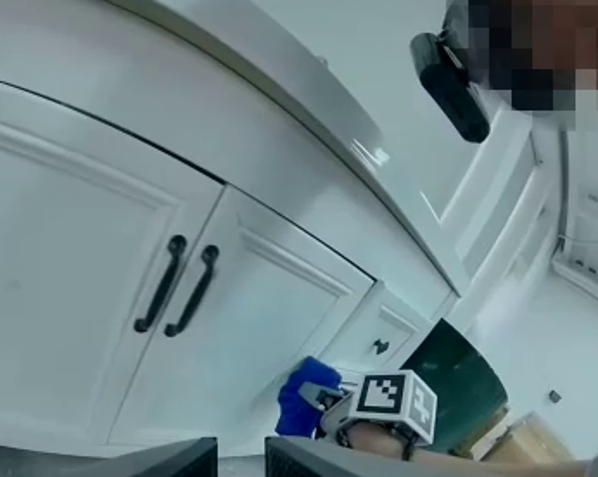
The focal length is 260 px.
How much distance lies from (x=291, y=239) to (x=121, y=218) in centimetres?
19.3

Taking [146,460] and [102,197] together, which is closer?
[146,460]

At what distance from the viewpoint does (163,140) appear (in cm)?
22.0

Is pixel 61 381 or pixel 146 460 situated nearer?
pixel 146 460

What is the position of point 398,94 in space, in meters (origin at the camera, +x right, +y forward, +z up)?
(0.458, 1.180, 0.665)

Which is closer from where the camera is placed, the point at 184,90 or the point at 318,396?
the point at 184,90

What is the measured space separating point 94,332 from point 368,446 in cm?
34.4

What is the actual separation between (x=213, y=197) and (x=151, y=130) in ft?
0.29

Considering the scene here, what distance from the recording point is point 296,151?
292mm

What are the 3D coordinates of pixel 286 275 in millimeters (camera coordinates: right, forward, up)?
(-16, 344, -48)

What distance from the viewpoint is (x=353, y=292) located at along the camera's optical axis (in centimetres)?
42.6

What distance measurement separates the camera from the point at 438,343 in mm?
785

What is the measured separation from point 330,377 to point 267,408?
0.555 ft

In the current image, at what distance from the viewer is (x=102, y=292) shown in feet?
0.74

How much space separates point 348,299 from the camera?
1.398ft

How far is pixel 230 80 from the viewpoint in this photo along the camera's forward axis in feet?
0.77

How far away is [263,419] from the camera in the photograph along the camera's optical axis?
17.34 inches

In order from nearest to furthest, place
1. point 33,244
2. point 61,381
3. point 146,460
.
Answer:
point 146,460 < point 33,244 < point 61,381

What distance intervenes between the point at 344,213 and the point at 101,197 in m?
0.28

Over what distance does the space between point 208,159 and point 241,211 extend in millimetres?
65

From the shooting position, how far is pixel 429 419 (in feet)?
0.80

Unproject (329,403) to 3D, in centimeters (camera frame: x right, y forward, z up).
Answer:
(5.0, 31.0, -22.0)

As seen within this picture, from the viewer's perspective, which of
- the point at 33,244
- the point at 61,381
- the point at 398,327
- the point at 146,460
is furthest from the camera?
the point at 398,327
